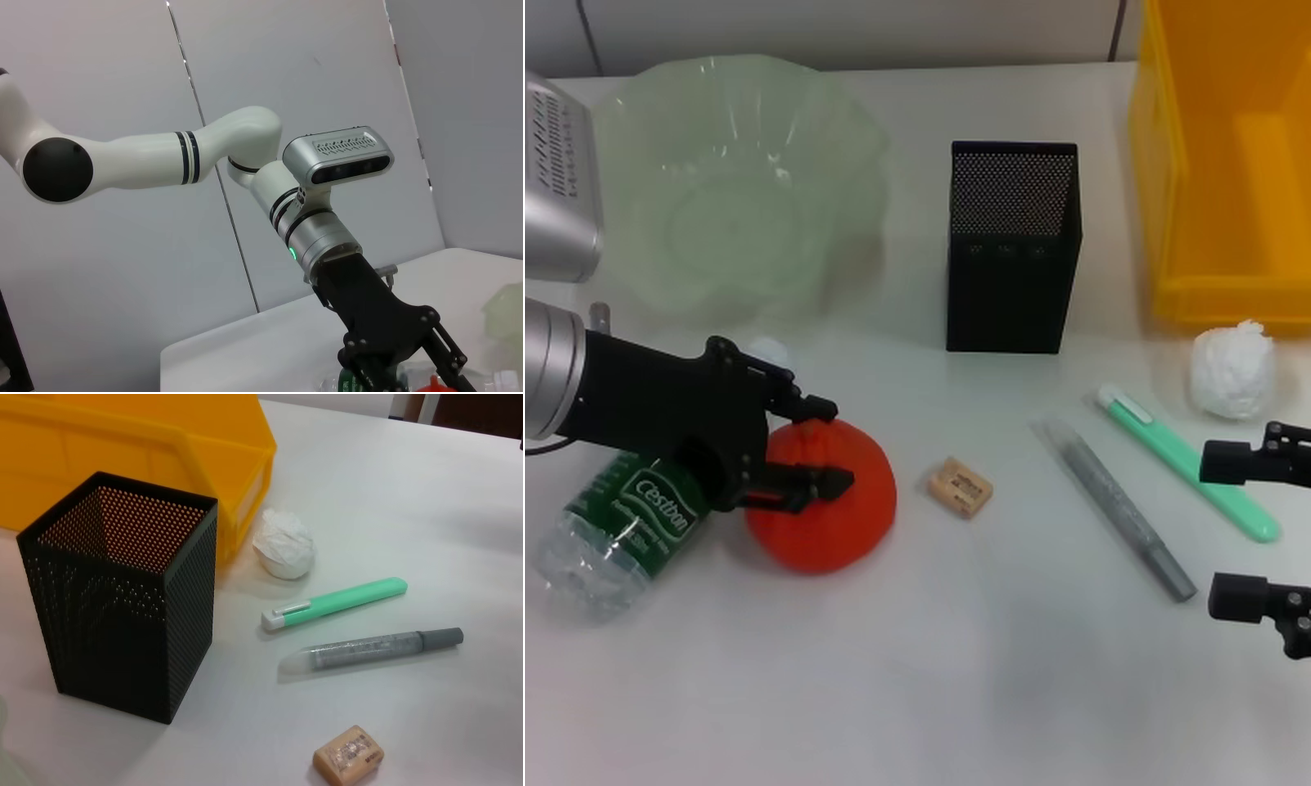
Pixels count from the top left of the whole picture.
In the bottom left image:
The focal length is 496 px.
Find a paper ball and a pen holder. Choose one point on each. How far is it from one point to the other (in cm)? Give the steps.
Paper ball: at (283, 543), depth: about 37.1 cm
Pen holder: at (124, 598), depth: about 23.2 cm
Gap across the image: about 9.1 cm
Depth gap = 37.1 - 23.2 = 13.9 cm
Total distance = sqrt(gap across the image^2 + depth gap^2) = sqrt(9.1^2 + 13.9^2) = 16.6 cm
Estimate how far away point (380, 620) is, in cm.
37.0
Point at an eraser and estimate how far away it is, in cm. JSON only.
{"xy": [349, 755], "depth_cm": 26.3}
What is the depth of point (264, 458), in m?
0.423
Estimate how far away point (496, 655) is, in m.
0.353
